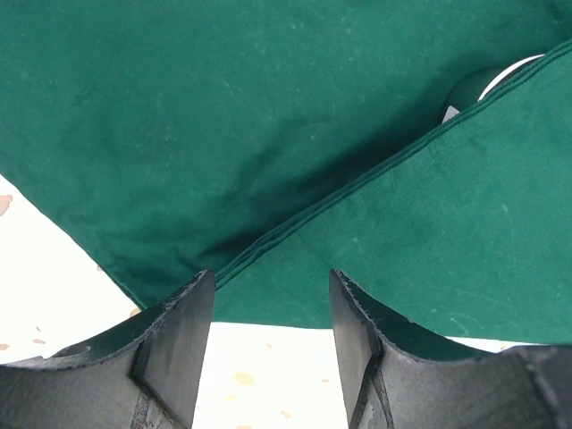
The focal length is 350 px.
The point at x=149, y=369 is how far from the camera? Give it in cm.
about 8cm
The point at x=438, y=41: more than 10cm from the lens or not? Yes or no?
yes
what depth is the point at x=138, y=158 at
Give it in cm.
about 20cm
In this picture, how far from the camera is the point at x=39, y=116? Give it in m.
about 0.19m
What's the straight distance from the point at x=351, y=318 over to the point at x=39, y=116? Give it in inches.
about 8in
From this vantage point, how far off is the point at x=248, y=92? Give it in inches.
about 7in
